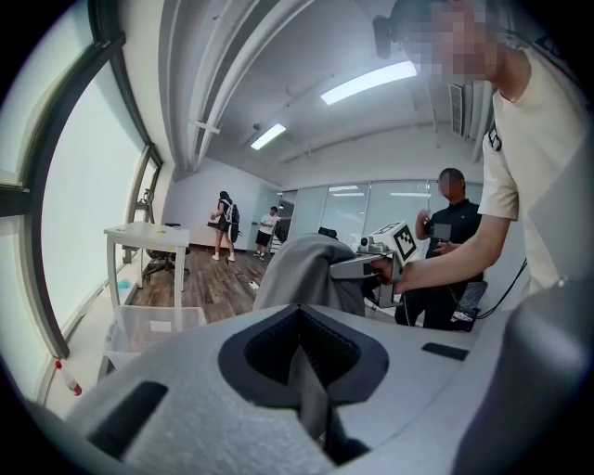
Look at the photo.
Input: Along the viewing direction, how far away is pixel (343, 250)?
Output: Maybe 23.0 centimetres.
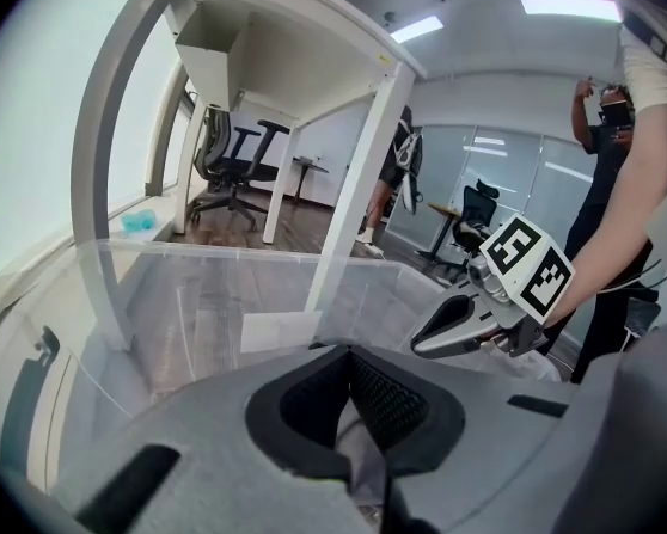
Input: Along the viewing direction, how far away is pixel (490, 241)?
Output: Maybe 16.3 centimetres.
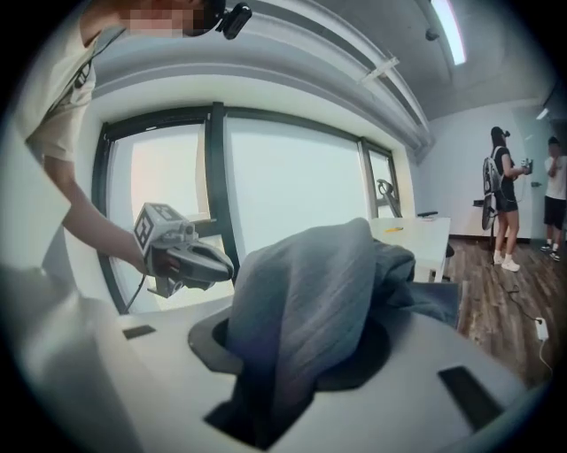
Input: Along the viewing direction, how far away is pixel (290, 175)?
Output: Maybe 109.4 centimetres.
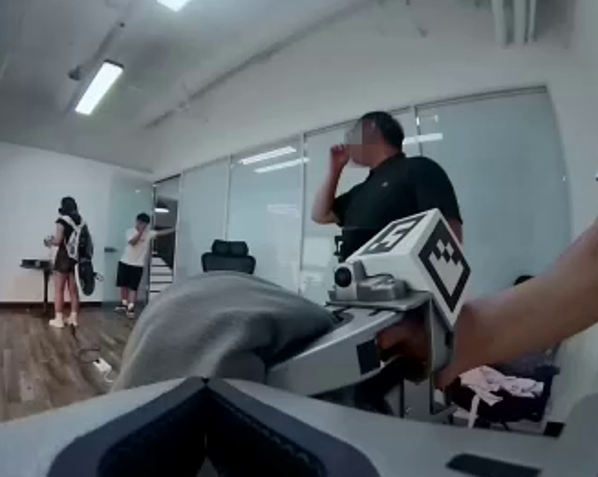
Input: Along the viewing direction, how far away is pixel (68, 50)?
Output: Maybe 217.1 centimetres.
